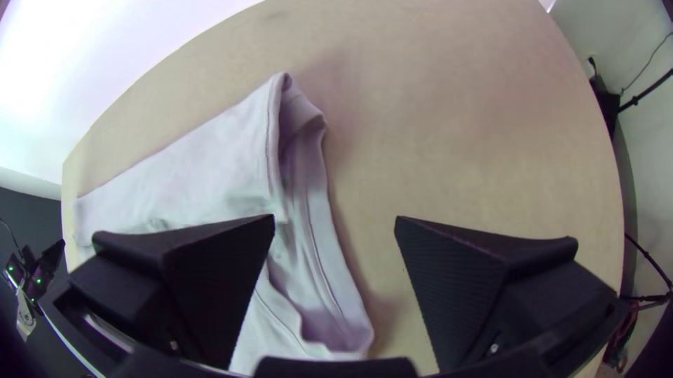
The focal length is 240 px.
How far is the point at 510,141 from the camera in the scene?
5.84 inches

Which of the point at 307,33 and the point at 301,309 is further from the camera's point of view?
the point at 307,33

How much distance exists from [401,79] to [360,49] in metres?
0.046

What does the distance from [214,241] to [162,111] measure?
0.272m

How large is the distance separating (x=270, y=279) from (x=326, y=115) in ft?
0.456

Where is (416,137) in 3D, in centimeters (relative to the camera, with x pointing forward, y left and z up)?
(16.7, -5.8, 1.6)

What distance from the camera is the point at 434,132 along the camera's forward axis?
165 millimetres

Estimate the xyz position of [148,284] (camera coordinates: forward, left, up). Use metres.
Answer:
(0.040, 0.046, -0.031)

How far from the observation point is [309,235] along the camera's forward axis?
0.172 meters

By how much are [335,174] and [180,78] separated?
0.784 feet

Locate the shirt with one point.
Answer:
(203, 169)

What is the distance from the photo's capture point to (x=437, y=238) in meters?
0.076

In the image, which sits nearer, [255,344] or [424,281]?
[424,281]

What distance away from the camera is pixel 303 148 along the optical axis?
0.593 ft

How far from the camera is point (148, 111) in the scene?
0.255 m

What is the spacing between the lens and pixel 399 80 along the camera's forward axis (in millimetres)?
179

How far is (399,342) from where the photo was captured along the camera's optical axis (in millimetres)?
138
